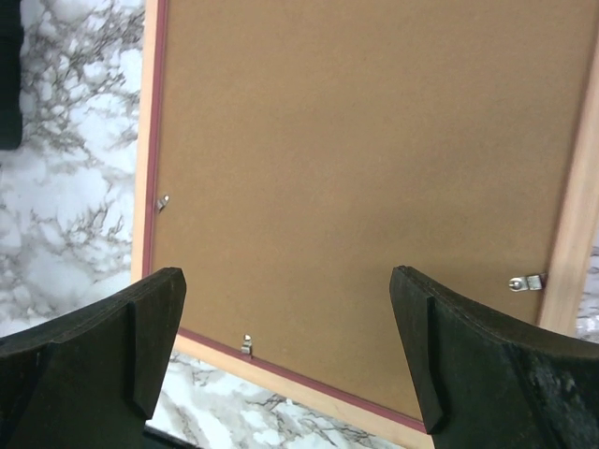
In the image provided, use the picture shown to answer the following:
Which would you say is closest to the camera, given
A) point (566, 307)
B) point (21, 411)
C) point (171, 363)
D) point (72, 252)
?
point (21, 411)

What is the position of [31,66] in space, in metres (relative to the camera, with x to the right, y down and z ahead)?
(-0.320, -0.189, 0.429)

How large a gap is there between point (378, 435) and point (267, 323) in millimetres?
109

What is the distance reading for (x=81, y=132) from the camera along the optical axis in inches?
15.48

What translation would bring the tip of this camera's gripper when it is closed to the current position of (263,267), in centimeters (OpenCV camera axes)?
(-2.4, 1.2, 13.4)

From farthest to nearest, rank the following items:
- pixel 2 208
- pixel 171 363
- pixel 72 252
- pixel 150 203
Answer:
pixel 2 208 → pixel 72 252 → pixel 171 363 → pixel 150 203

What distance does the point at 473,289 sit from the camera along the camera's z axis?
0.707 ft

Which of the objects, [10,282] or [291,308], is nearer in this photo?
[291,308]

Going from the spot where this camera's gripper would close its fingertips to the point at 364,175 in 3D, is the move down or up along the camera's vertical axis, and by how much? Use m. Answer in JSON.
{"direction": "up", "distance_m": 0.054}

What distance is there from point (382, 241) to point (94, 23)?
1.208ft

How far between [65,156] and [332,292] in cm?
34.9

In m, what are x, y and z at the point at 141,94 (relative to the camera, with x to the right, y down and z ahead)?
(-0.141, -0.116, 0.321)

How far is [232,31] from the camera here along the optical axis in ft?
0.93

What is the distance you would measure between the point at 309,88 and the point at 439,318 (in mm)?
208

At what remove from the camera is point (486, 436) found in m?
0.08

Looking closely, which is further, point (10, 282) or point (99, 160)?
point (10, 282)

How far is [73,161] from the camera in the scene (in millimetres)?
404

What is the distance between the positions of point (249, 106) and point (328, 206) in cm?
10.0

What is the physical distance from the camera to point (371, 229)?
0.795 feet

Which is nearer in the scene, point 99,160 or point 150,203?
point 150,203

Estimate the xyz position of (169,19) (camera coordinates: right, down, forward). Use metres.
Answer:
(-0.113, -0.178, 0.312)

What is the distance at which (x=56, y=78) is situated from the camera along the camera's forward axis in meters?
0.41

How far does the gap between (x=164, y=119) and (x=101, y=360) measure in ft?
0.91

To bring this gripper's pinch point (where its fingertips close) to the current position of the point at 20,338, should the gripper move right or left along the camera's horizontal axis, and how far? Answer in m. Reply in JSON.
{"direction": "left", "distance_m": 0.055}

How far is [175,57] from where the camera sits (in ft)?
1.02

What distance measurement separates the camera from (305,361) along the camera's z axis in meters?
0.27

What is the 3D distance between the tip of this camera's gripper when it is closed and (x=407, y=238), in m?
0.11
